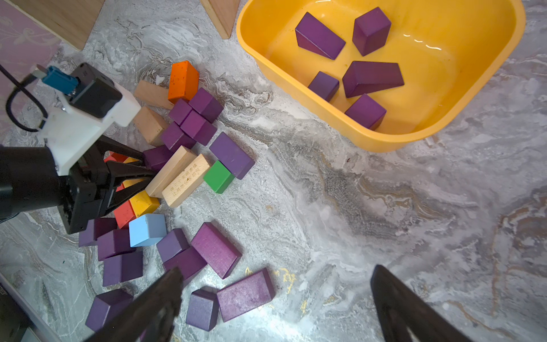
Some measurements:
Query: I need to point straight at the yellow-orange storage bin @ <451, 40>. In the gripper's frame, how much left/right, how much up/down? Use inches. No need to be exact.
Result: Right by 7 in; up by 4 in.
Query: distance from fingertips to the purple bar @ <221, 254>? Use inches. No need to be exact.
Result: 6 in.
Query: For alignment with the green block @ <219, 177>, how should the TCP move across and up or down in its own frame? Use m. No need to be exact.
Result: Left by 0.07 m; down by 0.03 m.
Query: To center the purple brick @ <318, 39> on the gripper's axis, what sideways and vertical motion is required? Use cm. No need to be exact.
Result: Right by 5 cm; up by 11 cm.
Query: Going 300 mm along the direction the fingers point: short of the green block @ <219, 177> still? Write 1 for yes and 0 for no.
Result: 0
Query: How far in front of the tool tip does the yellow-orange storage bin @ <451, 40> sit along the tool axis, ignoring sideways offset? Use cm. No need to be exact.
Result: 18 cm.
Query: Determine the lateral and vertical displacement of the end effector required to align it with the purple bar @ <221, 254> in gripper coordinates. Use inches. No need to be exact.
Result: Left by 2 in; down by 4 in.
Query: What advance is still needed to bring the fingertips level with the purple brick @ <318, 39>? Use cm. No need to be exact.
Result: 23 cm.
